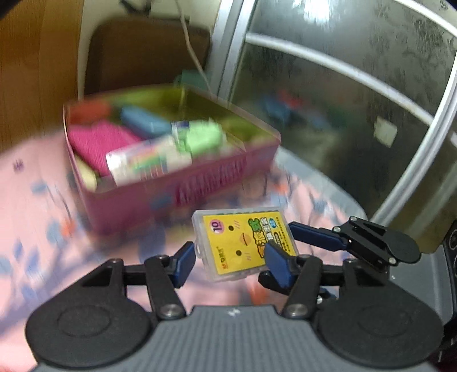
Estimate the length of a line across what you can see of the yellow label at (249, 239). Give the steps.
True size ≈ 4.2 cm
Endpoints: (243, 213), (257, 266)
Apparent size = √((257 - 243)² + (266 - 213)²) = 55 px
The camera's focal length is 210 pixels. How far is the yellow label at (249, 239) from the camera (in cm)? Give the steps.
Distance = focal length · true size / apparent size = 210 · 4.2 / 55 = 16.0 cm
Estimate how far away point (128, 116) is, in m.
0.363
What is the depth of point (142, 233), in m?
0.216
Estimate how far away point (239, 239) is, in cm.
15.3
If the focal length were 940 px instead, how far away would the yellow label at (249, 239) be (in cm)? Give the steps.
Distance = focal length · true size / apparent size = 940 · 4.2 / 55 = 71.8 cm
